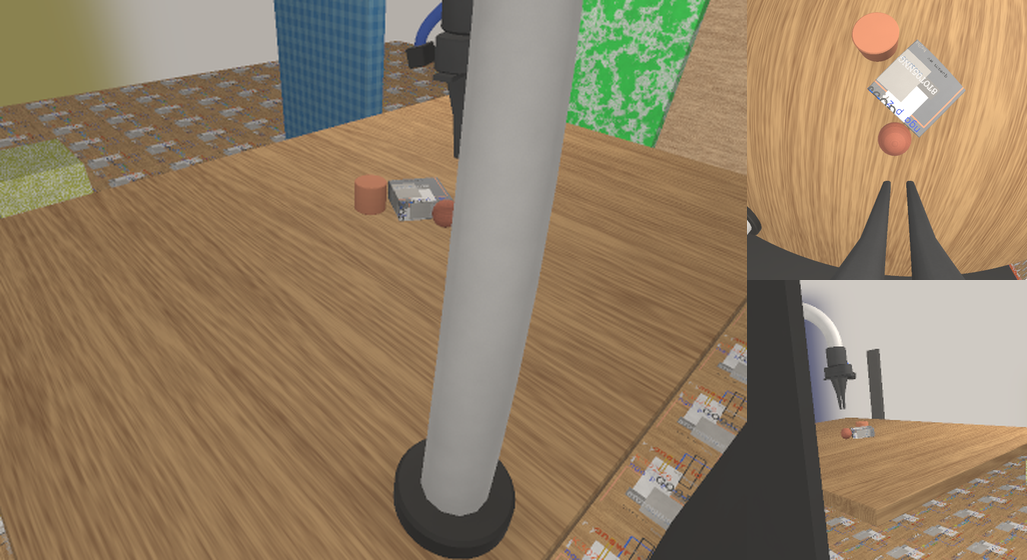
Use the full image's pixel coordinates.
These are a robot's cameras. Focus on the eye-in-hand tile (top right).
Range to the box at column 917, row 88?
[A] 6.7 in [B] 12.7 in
A

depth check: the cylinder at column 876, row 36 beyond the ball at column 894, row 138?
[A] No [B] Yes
A

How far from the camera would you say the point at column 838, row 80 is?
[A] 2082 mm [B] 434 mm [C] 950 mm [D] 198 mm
D

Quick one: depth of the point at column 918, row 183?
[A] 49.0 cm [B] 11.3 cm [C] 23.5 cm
C

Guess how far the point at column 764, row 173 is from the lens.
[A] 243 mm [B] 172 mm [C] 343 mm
A

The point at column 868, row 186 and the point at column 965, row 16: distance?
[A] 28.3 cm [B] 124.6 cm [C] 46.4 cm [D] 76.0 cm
A

